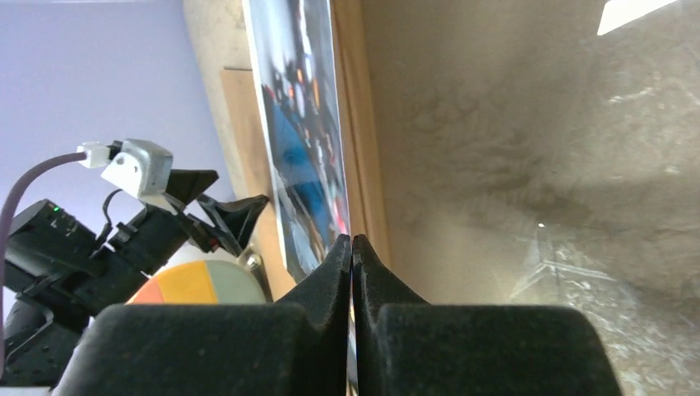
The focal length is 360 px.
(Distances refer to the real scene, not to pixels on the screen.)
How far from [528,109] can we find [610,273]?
5.5 cm

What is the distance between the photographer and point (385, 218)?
0.213 metres

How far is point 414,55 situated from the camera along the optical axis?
152mm

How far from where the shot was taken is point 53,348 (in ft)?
1.085

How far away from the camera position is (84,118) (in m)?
0.676

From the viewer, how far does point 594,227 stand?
0.339 ft

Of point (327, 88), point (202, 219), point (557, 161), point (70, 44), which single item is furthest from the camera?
point (70, 44)

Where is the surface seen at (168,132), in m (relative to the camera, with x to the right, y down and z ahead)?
(-0.370, -0.134, 0.738)

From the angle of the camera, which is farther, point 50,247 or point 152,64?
point 152,64

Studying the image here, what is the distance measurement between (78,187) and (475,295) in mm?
771

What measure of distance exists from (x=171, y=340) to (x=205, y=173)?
1.593 ft

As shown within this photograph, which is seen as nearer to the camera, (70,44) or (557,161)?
(557,161)

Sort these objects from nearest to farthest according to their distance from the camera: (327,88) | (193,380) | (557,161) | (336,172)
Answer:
(193,380) < (557,161) < (327,88) < (336,172)

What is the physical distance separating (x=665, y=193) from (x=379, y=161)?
13.2cm

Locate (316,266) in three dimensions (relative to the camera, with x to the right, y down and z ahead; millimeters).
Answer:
(-34, 68, 358)

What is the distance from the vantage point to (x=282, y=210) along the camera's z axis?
41.8cm

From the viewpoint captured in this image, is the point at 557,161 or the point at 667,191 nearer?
the point at 667,191

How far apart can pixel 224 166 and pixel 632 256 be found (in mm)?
783

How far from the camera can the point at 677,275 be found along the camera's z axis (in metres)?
0.088

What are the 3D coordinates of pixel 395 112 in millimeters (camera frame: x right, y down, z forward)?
(22, -42, 176)

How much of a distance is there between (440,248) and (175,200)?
0.994 feet

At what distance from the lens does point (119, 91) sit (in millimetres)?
697

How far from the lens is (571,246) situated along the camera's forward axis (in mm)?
112
